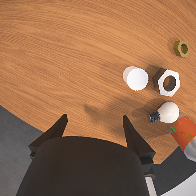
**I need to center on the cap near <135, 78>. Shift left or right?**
Right.

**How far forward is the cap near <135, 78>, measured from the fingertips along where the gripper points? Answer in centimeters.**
1.5 centimeters.

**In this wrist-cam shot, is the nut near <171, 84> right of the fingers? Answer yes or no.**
Yes.

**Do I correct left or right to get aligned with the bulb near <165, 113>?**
Right.

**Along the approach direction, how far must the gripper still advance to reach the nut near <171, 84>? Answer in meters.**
0.036 meters.

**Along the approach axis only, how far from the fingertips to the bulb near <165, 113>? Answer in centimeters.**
1.5 centimeters.

